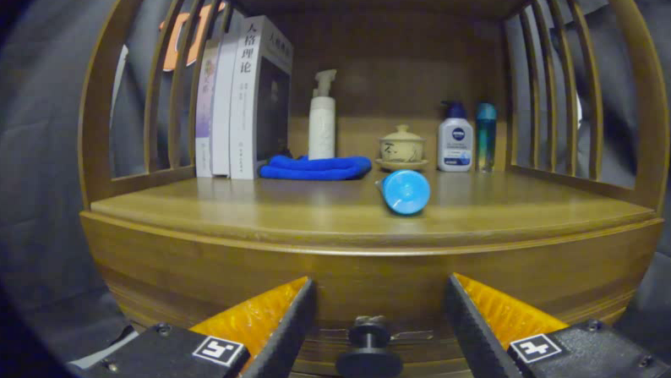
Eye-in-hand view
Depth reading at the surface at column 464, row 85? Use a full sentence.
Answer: From the viewpoint of this photo, the surface at column 464, row 85 is 423 millimeters away.
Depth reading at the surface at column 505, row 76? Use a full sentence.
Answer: From the viewpoint of this photo, the surface at column 505, row 76 is 396 millimeters away.
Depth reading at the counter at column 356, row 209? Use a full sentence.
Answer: From the viewpoint of this photo, the counter at column 356, row 209 is 197 millimeters away.
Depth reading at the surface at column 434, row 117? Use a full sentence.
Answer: From the viewpoint of this photo, the surface at column 434, row 117 is 443 millimeters away.
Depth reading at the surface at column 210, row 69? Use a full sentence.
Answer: From the viewpoint of this photo, the surface at column 210, row 69 is 324 millimeters away.
